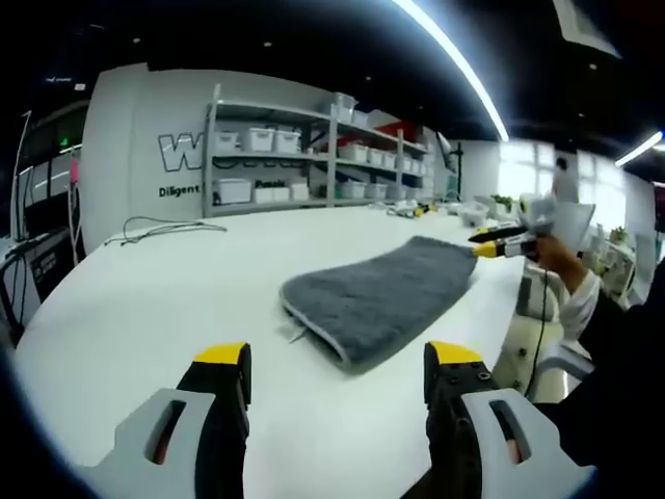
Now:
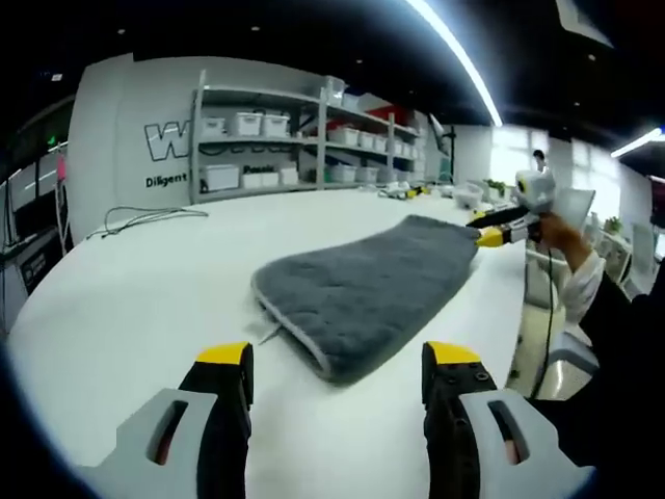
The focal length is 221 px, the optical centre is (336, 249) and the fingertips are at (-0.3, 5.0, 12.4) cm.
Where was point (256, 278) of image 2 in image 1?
[283, 290]
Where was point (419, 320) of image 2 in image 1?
[419, 326]
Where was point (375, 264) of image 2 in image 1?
[383, 280]
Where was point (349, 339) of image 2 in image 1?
[363, 338]
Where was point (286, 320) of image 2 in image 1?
[312, 324]
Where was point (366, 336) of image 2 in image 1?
[376, 336]
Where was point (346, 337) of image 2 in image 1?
[361, 336]
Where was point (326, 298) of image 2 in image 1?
[344, 308]
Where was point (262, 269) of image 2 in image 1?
[287, 283]
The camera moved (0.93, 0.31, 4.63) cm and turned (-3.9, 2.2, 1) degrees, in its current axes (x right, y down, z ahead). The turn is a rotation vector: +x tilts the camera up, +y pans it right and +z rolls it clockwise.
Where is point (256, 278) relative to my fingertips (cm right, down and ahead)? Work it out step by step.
Same point in image 1: (283, 290)
Lens distortion: too large to triangulate
Depth by eye ~ 22.1 cm
Right of the camera ~ -8.5 cm
Down from the camera ~ 3.0 cm
From the fingertips = (right, down, depth) - fingertips = (-8.5, 3.0, 22.1) - (-0.3, 5.0, 12.4) = (-8.2, -2.0, 9.7) cm
Between the fingers? no
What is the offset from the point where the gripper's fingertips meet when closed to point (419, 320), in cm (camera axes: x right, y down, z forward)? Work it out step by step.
Same point in image 1: (419, 326)
Lens distortion: too large to triangulate
Depth by eye ~ 18.7 cm
Right of the camera ~ 7.7 cm
Down from the camera ~ 6.6 cm
From the fingertips = (right, down, depth) - fingertips = (7.7, 6.6, 18.7) - (-0.3, 5.0, 12.4) = (8.0, 1.6, 6.3) cm
Between the fingers? no
